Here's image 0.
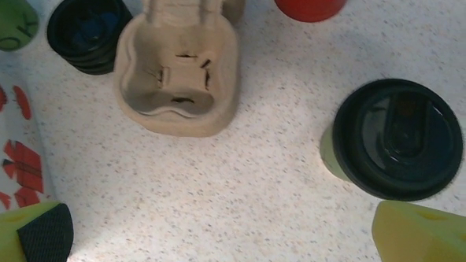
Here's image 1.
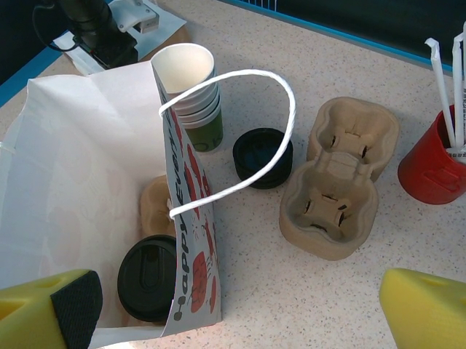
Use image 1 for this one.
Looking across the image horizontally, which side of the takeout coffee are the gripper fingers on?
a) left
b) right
b) right
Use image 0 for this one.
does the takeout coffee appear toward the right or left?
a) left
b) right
b) right
